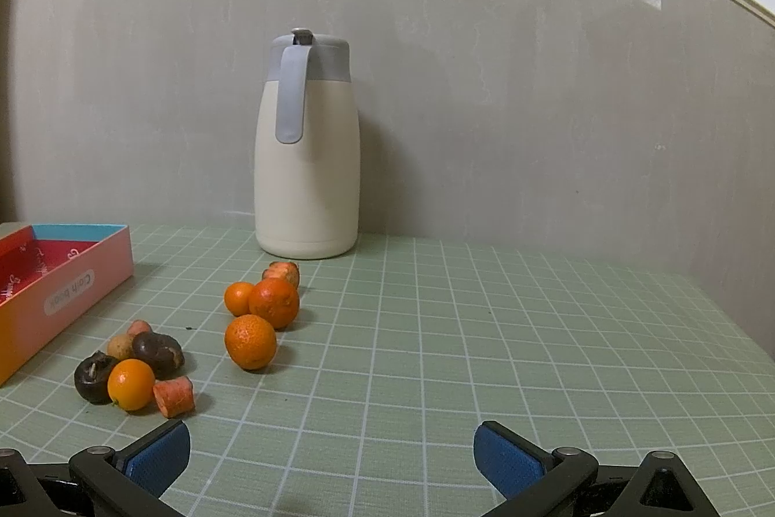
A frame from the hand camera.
Operator: If you moved straight from the lens to each object at the same pace, which trip, to the small orange fruit located at 248,336 or the white jug located at 306,155, would be quicker?
Robot: the small orange fruit
Operator: Someone ordered these by distance from the lens, farthest first: the white jug located at 306,155, then the small orange fruit located at 248,336. Is that correct or wrong?
Robot: correct
Operator: For a grab at the centre of this view, which way should the robot correct to get the small orange fruit located at 248,336, left or right?
Robot: left
Operator: If both sat the same distance from one lamp, which of the small orange fruit located at 248,336 or the white jug located at 306,155 would cast the larger shadow?
Robot: the white jug
Operator: Held at the same distance in front of a wrist camera, which would block less of the view, the white jug located at 306,155 or the small orange fruit located at 248,336?
Robot: the small orange fruit
